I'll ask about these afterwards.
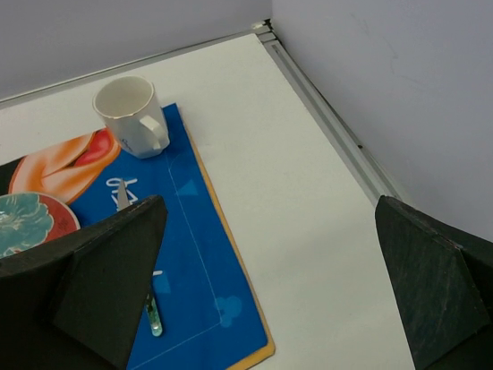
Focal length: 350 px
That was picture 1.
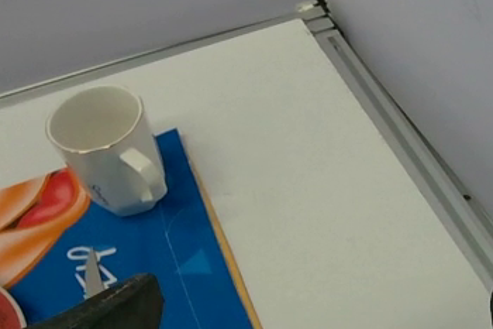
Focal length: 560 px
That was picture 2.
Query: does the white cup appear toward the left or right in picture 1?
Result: Left
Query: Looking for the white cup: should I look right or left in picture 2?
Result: Left
